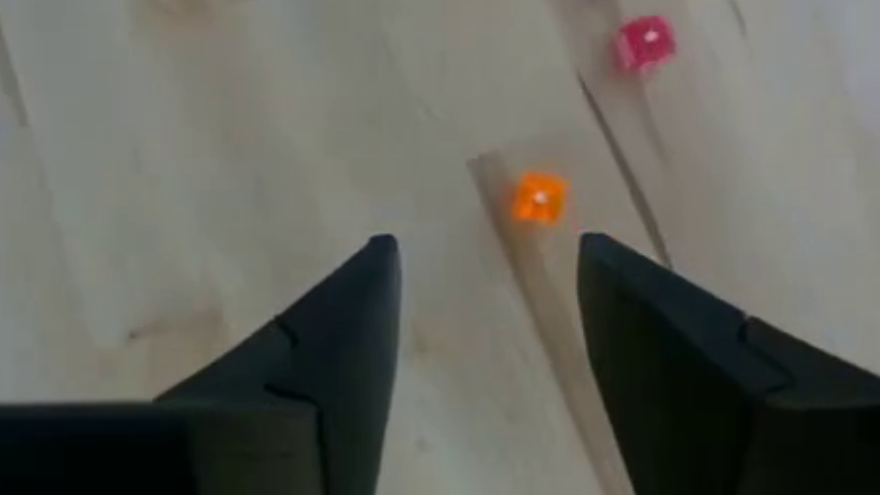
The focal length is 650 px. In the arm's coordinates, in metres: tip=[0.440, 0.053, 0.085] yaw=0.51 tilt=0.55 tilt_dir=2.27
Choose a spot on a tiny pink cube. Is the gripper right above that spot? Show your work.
Tiny pink cube: at (645, 44)
Spot straight below the gripper: (511, 277)
Gap right in the image ≈ 0.042 m
Gap up in the image ≈ 0.069 m
Image right, in the arm's axes = (cos(yaw), sin(yaw)) = (cos(0.51), sin(0.51)) = (0.873, 0.488)
Image up, in the arm's axes = (-sin(yaw), cos(yaw)) = (-0.488, 0.873)
Move = gap right × image right + gap up × image up = 0.042 × (0.873, 0.488) + 0.069 × (-0.488, 0.873) = (0.003, 0.081) m
Goal = tip + move = (0.440, 0.053) + (0.003, 0.081) = (0.443, 0.134) m
Distance to move = √(0.003² + 0.081²) = 0.081 m
Lined up (within 0.02 m)? 0.081 ≥ 0.02, so no
